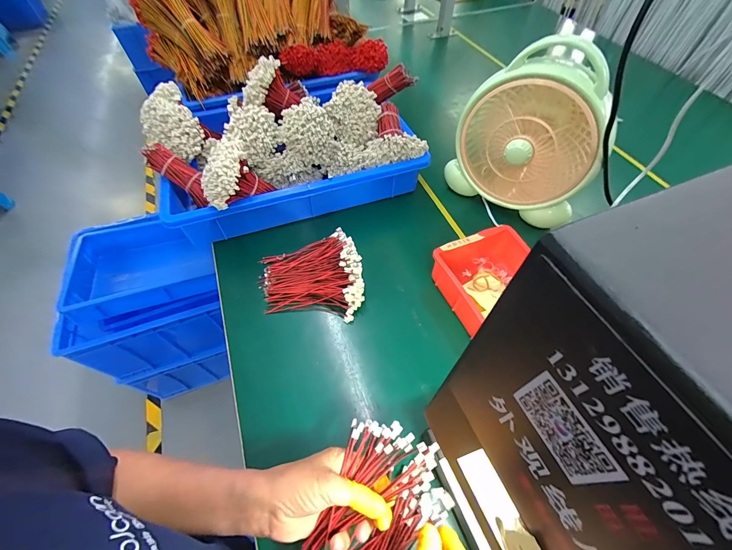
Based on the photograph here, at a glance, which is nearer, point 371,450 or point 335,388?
point 371,450

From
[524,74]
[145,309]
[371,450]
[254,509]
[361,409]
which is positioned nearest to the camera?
[254,509]

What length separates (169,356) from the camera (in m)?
0.94

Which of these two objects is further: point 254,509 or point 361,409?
point 361,409

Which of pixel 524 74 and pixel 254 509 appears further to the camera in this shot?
pixel 524 74

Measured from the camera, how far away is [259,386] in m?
0.41

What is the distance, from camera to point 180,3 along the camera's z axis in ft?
2.10

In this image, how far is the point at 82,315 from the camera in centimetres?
71.4

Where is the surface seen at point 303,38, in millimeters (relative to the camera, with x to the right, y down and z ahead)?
(-139, -520, 705)

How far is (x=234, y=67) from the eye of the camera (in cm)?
64.8

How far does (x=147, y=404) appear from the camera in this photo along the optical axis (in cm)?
102.3

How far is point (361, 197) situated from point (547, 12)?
1.44 meters

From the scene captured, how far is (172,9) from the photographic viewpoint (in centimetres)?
65.0

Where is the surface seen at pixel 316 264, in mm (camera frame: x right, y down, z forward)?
(-73, -15, 477)

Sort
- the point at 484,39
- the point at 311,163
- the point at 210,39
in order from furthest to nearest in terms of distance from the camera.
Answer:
the point at 484,39
the point at 210,39
the point at 311,163

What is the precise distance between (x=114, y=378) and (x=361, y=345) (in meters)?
0.85

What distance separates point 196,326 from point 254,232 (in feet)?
1.79

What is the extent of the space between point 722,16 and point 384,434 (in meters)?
1.26

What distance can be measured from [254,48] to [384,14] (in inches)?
46.35

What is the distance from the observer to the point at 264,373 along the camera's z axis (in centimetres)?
41.6

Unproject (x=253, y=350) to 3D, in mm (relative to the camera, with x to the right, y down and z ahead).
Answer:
(-153, 103, 433)

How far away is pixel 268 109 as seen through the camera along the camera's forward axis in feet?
1.78

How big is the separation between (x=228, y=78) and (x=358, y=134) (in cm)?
32.3
